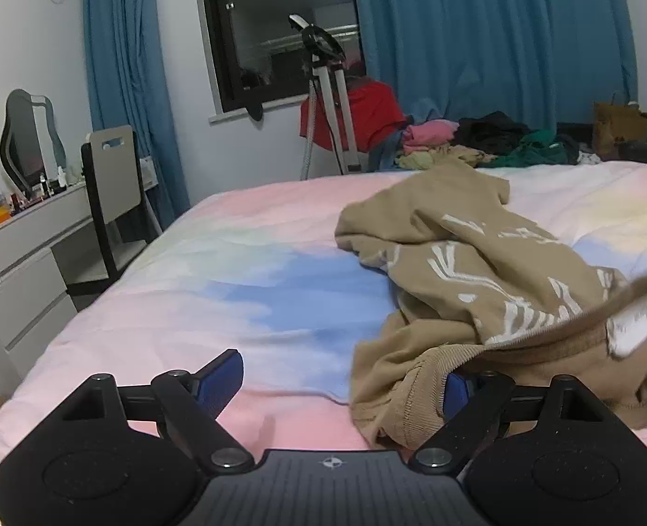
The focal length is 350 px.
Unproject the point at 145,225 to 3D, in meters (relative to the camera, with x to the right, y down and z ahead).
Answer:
(-0.788, -0.170, 1.400)

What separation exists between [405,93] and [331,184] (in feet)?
3.376

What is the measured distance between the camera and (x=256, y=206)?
21.69 inches

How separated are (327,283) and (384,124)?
1075 mm

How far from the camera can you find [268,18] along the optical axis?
146.0 centimetres

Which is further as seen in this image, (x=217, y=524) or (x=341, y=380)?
(x=341, y=380)

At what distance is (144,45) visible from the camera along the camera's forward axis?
4.457 feet

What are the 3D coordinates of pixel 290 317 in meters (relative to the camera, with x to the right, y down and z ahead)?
(-0.026, 0.043, 0.276)

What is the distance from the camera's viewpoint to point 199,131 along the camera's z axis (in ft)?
5.341

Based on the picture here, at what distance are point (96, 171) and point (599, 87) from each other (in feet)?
7.391

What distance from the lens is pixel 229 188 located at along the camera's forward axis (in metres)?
1.729

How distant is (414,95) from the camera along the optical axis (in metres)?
1.365

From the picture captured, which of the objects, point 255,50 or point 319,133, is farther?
point 255,50

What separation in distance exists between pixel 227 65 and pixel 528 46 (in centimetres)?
150.5

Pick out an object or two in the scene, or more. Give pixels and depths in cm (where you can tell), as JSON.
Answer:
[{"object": "white tag", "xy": [646, 316]}, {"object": "pastel bedspread", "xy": [235, 274], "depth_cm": 36.4}, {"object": "white dresser", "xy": [10, 274]}, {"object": "chair", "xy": [113, 179], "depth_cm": 111.7}, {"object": "brown paper bag", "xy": [620, 123]}, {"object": "tan sweatshirt", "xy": [465, 274]}]

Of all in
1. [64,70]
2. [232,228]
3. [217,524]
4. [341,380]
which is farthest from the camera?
[64,70]

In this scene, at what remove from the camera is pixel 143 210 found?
135.6 cm

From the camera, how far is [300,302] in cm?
29.5
